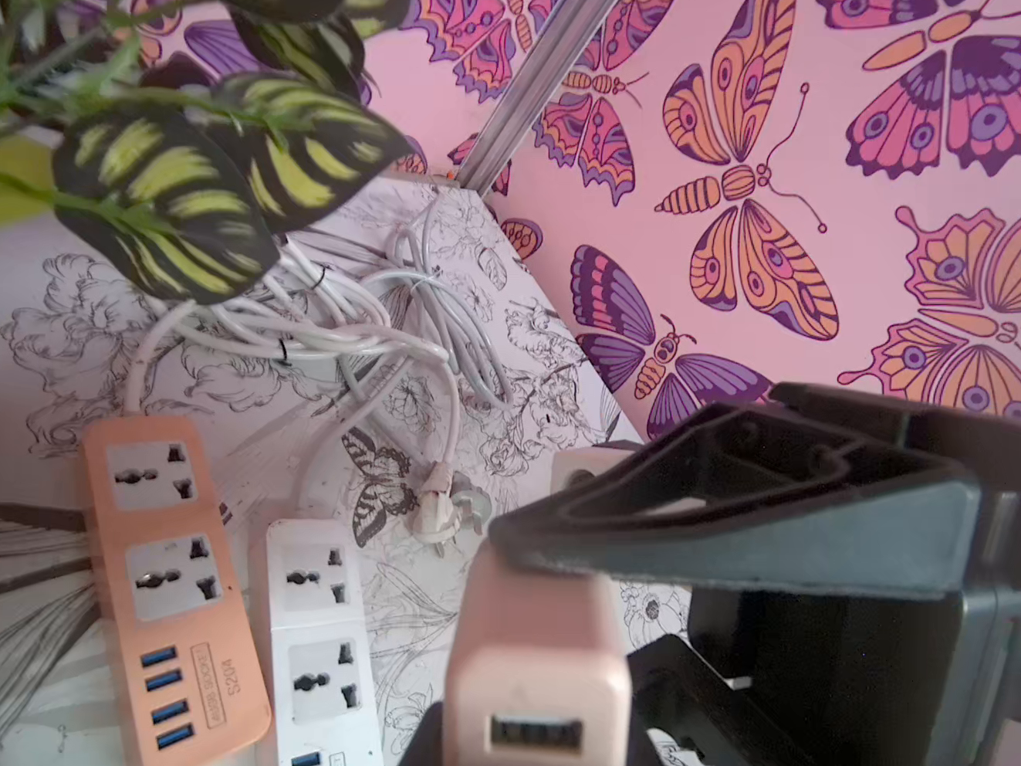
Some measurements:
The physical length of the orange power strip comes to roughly 15.8 cm.
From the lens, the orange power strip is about 22.4 cm away.
